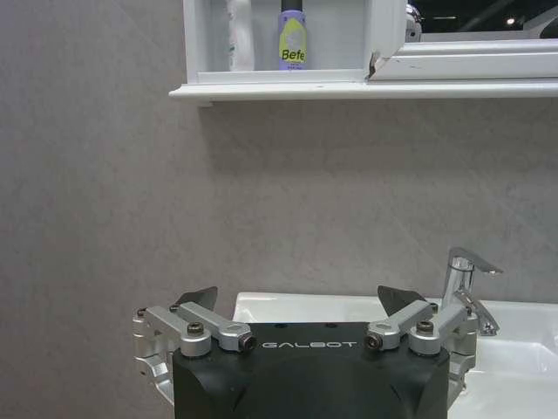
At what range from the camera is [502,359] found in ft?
1.93

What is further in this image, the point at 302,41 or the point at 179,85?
the point at 179,85

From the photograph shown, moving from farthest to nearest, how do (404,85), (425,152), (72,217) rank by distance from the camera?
(72,217), (425,152), (404,85)

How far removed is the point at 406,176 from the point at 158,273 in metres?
0.53

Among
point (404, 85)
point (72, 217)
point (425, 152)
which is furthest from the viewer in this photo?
point (72, 217)

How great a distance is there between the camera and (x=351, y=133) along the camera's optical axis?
0.62 m

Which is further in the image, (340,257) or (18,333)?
(18,333)

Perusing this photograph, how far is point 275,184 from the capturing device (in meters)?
0.65

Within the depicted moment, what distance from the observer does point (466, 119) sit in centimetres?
59.2

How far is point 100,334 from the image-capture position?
0.77 metres

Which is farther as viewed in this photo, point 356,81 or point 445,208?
point 445,208

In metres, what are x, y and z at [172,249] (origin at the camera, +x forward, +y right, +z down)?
(0.701, -0.222, 0.073)

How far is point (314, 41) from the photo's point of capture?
59.3cm

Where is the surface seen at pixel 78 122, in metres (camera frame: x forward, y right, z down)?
(0.666, -0.397, -0.179)

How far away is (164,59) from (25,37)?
274 millimetres

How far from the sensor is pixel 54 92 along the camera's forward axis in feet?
2.16

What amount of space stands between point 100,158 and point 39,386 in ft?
1.93

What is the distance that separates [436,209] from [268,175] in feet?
1.04

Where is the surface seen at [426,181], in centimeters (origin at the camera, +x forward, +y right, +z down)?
(62.0, 26.7, -5.9)

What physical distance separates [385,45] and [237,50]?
222mm

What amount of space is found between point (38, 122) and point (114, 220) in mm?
242

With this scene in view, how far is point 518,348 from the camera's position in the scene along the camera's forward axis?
2.009 ft

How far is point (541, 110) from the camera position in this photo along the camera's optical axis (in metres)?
0.58
